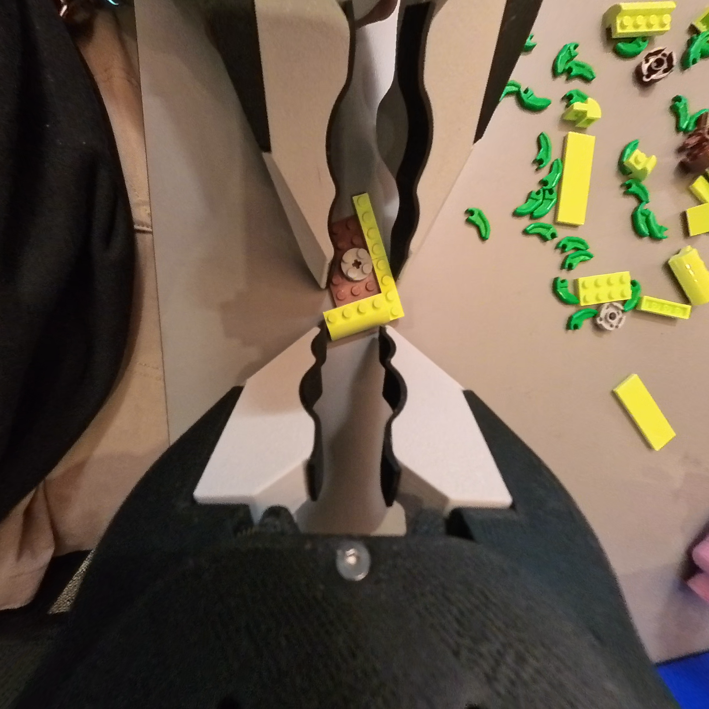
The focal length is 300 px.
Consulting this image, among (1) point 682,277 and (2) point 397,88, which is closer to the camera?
(2) point 397,88

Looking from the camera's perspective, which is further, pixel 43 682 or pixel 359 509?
pixel 359 509

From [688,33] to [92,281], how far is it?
1.151 ft

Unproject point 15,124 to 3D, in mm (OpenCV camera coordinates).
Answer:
(-127, -86, 112)

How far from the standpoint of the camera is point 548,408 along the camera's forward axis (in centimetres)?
17.5

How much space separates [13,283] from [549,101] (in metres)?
0.263

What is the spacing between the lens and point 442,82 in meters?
0.094

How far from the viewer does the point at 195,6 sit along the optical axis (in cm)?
14.0

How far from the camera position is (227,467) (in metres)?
0.069

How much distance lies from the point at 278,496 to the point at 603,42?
0.275m

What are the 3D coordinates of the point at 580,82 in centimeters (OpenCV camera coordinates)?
(12.6, -15.1, 16.5)

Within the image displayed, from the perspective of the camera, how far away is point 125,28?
0.169m

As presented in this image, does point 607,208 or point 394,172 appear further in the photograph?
point 607,208

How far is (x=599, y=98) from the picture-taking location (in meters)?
0.167

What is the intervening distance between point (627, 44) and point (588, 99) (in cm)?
4.5

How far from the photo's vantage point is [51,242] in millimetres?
122

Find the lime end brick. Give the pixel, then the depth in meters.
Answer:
(358, 318), 0.151 meters

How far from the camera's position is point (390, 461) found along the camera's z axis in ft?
0.239
